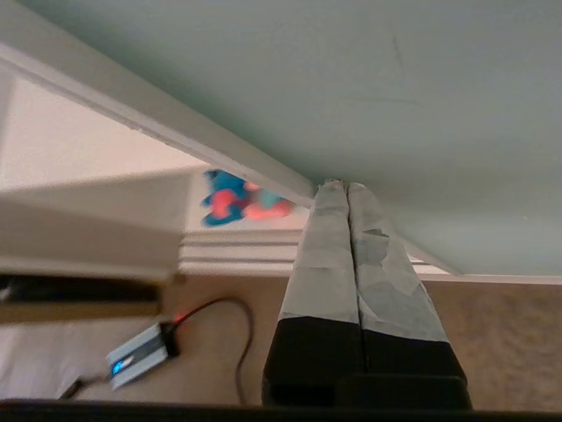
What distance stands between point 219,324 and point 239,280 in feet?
0.442

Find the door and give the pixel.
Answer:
(459, 118)

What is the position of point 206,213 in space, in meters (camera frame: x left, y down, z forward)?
(0.199, 0.006, 1.046)

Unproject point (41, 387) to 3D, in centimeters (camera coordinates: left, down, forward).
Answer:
(83.5, 61.6, 136.3)

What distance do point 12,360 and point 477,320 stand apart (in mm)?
1630

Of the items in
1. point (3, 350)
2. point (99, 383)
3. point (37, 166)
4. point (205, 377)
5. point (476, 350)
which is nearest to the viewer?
point (37, 166)

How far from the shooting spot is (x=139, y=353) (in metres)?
1.101

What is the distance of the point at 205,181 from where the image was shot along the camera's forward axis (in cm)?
106.3

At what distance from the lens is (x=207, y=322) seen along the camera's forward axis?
1.071 metres

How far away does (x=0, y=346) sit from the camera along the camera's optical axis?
5.009ft

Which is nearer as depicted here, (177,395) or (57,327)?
(177,395)

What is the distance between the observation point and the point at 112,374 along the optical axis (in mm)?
1133

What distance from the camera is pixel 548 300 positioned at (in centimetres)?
70.0

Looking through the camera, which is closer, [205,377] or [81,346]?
[205,377]

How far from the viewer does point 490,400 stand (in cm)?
71.3

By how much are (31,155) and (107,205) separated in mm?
249

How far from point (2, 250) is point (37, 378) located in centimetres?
93.2

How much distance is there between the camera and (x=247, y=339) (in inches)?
39.37
